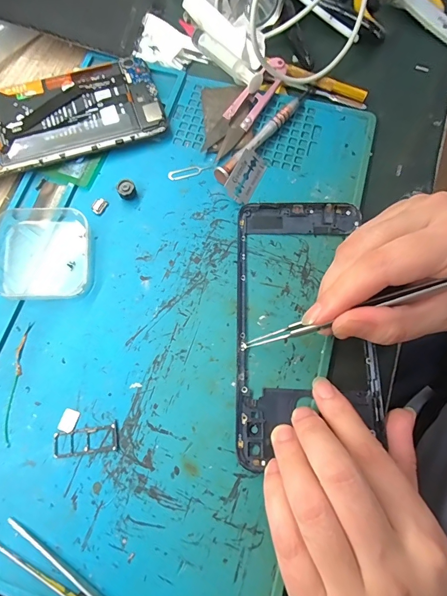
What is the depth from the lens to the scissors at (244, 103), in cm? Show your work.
Edge pixels: (271, 57), (206, 152)
Physical span parallel to the image plane ≈ 9.0 cm
Apparent span = sqrt((271 - 206)^2 + (152 - 57)^2) = 115 px
Focal length ≈ 340 px
Distance from the camera = focal length * physical span / apparent span = 340 * 9.0 / 115 = 26.6 cm
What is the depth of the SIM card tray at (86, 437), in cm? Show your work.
Edge pixels: (53, 447), (118, 435)
Physical span parallel to the image plane ≈ 4.0 cm
Apparent span = sqrt((118 - 53)^2 + (447 - 435)^2) = 66 px
Distance from the camera = focal length * physical span / apparent span = 340 * 4.0 / 66 = 20.6 cm
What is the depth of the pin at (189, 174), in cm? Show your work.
Edge pixels: (167, 178), (211, 167)
Physical span parallel to the image plane ≈ 3.4 cm
Apparent span = sqrt((211 - 167)^2 + (178 - 167)^2) = 45 px
Distance from the camera = focal length * physical span / apparent span = 340 * 3.4 / 45 = 25.7 cm
